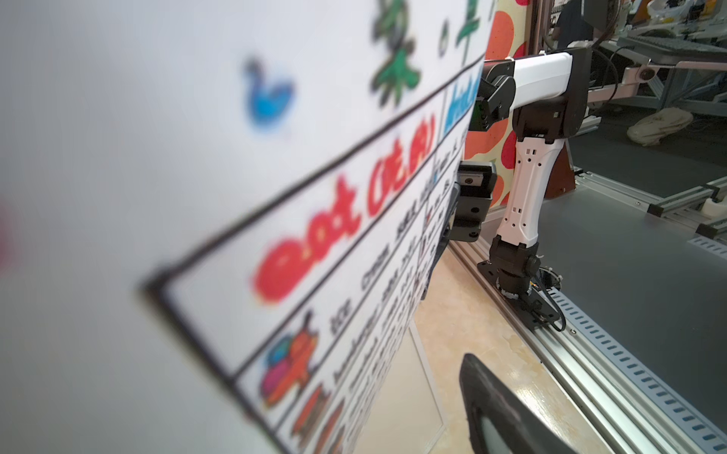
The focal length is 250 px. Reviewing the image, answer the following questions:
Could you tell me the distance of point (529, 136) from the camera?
0.43 metres

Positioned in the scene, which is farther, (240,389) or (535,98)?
(535,98)

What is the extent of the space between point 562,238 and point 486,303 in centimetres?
31.9

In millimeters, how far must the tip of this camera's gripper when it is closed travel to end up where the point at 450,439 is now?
452

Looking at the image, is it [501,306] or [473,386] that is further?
[501,306]

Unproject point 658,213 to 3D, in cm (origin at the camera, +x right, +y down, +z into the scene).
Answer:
(81.7, -2.1, 68.9)

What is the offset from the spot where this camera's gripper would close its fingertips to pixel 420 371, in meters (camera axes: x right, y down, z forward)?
(0.095, 0.162, 0.291)

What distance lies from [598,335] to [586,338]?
0.077 ft

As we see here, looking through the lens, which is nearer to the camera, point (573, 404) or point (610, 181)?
point (573, 404)

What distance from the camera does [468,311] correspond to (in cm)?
59.6

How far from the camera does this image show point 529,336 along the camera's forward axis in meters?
0.52

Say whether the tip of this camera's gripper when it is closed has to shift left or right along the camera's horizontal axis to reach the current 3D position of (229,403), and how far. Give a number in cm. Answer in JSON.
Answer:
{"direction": "left", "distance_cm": 3.0}

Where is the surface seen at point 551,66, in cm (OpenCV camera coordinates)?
(26.0, -19.8, 34.3)

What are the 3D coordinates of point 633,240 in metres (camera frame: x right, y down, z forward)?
(0.699, 0.043, 0.643)

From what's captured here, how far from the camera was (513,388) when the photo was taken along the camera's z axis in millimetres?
452

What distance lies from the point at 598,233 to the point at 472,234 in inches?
29.62

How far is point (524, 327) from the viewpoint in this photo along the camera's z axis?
0.54 m

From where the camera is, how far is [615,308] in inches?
20.49

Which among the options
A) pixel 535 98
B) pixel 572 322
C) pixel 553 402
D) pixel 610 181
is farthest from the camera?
pixel 610 181

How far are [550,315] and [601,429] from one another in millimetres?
187

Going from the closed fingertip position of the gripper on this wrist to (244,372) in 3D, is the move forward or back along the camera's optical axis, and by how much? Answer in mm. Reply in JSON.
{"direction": "back", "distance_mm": 35}

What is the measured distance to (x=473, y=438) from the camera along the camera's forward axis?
0.280 feet

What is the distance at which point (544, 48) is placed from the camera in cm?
64.9

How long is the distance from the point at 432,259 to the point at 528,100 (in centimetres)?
30.3

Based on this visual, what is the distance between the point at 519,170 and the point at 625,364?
0.36 m

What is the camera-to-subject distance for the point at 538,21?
0.61 meters

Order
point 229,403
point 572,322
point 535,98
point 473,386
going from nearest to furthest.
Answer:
point 229,403 → point 473,386 → point 535,98 → point 572,322
